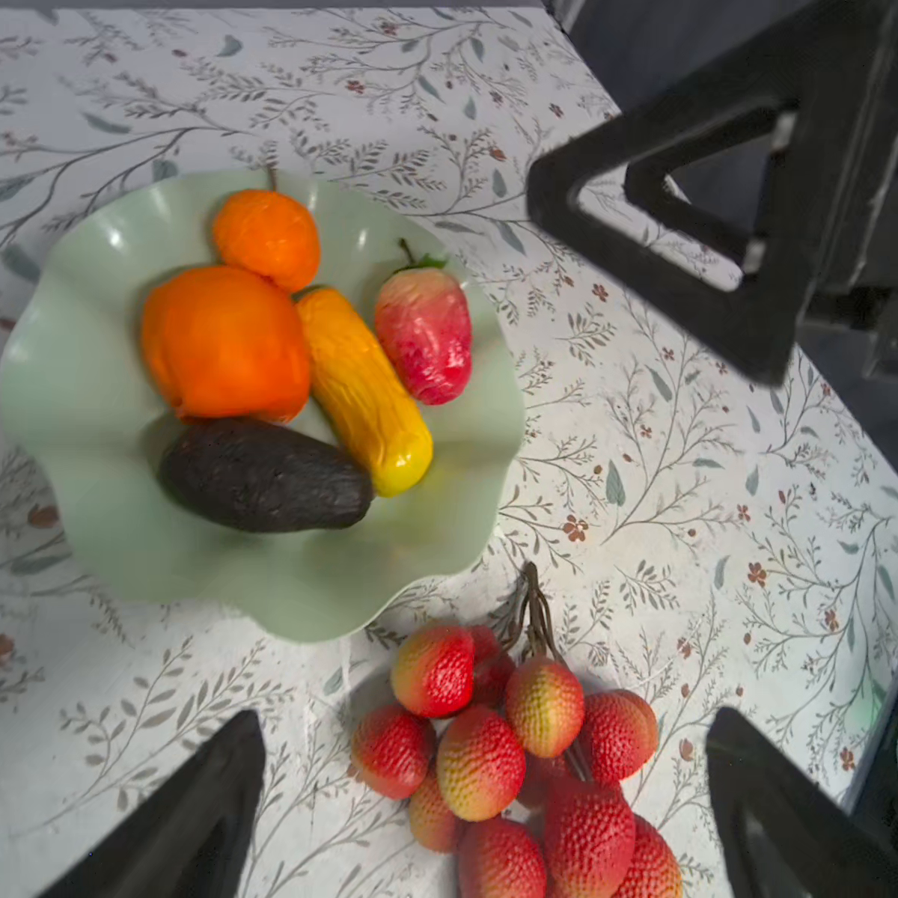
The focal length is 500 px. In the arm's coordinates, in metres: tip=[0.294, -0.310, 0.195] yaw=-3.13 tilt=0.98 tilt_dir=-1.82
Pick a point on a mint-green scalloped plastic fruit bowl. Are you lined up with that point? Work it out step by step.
Mint-green scalloped plastic fruit bowl: pixel (60, 435)
Going straight down, the gripper lands at: (341, 729)
Gap right in the image ≈ -0.126 m
Gap up in the image ≈ 0.095 m
Image right, in the arm's axes = (cos(yaw), sin(yaw)) = (cos(-3.13), sin(-3.13)) = (-1.000, -0.012)
Image up, in the arm's axes = (-sin(yaw), cos(yaw)) = (0.012, -1.000)
Move = gap right × image right + gap up × image up = -0.126 × (-1.000, -0.012) + 0.095 × (0.012, -1.000) = (0.127, -0.093) m
New position = tip + move = (0.294, -0.310) + (0.127, -0.093) = (0.421, -0.403) m
Length of the move = √(0.127² + (-0.093)²) = 0.157 m
Lined up (within 0.02 m)? 0.157 ≥ 0.02, so no
